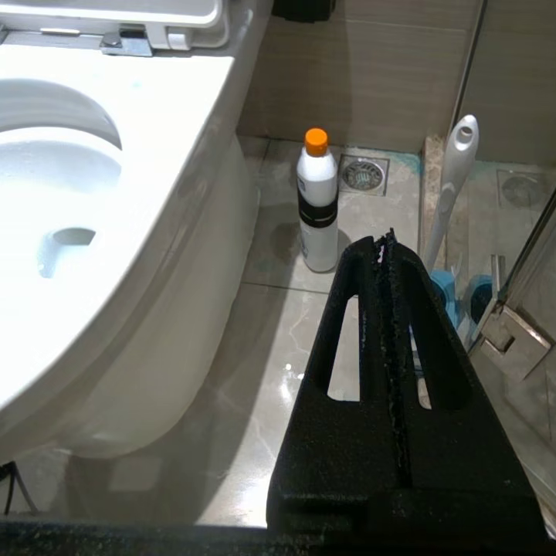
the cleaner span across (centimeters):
6.2
